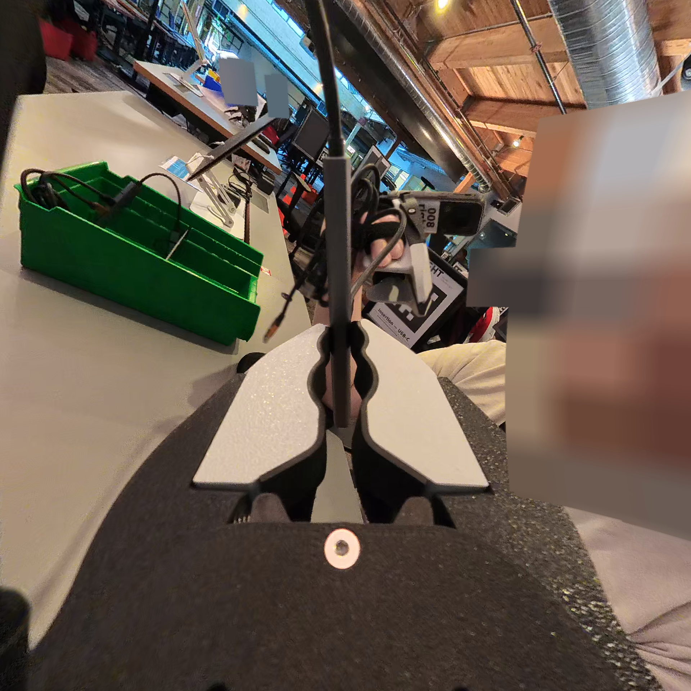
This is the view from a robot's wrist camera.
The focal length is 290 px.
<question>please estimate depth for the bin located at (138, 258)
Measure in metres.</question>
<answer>0.364 metres</answer>
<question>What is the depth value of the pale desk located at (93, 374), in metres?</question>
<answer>0.317 metres</answer>
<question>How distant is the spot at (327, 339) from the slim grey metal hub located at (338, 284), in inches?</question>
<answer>0.9 inches</answer>
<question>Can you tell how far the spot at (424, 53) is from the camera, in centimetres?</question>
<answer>489.7 centimetres</answer>
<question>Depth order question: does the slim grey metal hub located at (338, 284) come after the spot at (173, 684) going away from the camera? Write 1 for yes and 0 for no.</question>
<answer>1</answer>
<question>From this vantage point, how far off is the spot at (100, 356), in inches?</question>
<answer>13.2 inches</answer>
